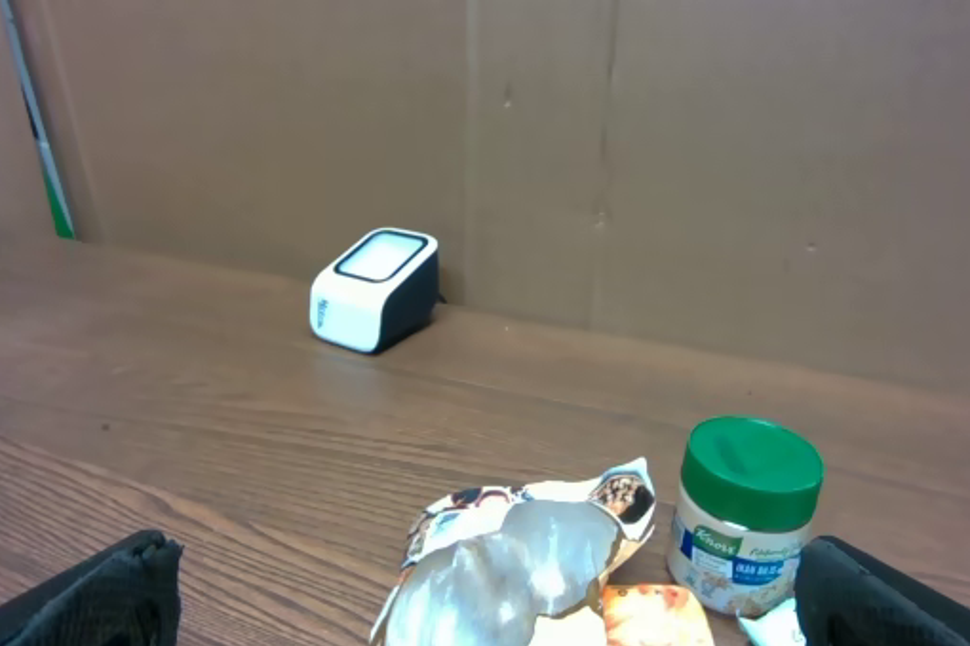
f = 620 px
Query: Should the end effector go left or right so it's aligned with the silver pouch? Tell me briefly.
Result: Right for the silver pouch.
Query: Should the end effector go left or right so it's aligned with the jar? Tell me briefly.
Result: Right for the jar.
Query: up or down in the cam view to aim at the silver pouch
Tell me briefly.
Result: Move the hand down.
Query: What's the forward offset of the silver pouch from the fingertips along the tool axis (centimetres)? Tell me briefly.
Result: 14.3 centimetres ahead.
